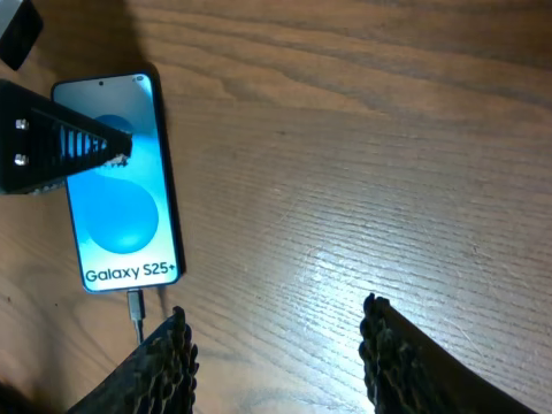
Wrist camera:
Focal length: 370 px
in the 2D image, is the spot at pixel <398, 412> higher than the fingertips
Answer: no
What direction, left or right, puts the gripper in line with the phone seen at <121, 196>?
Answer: left
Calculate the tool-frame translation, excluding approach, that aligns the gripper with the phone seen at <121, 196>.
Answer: left by 11.0 centimetres, then down by 3.8 centimetres
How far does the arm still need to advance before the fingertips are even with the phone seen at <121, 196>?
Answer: 18.4 centimetres
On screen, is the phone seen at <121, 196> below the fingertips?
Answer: no
